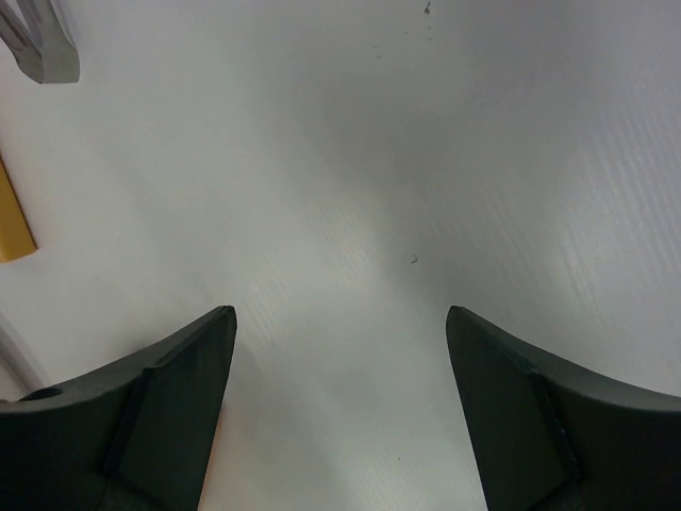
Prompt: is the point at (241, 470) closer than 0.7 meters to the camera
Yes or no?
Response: Yes

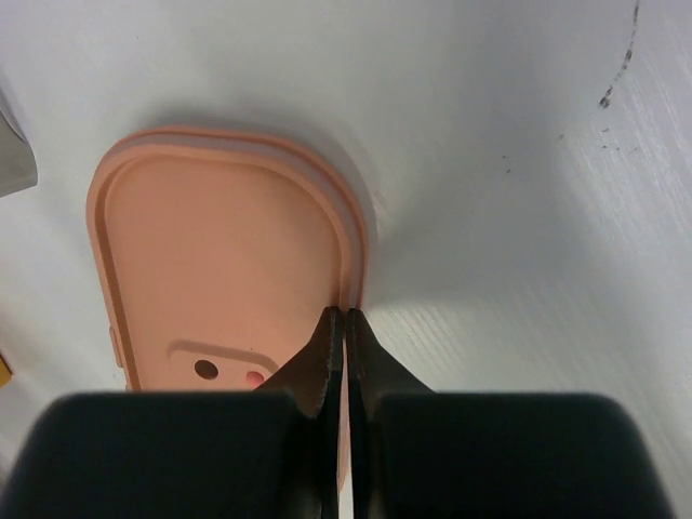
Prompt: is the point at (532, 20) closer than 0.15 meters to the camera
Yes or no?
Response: Yes

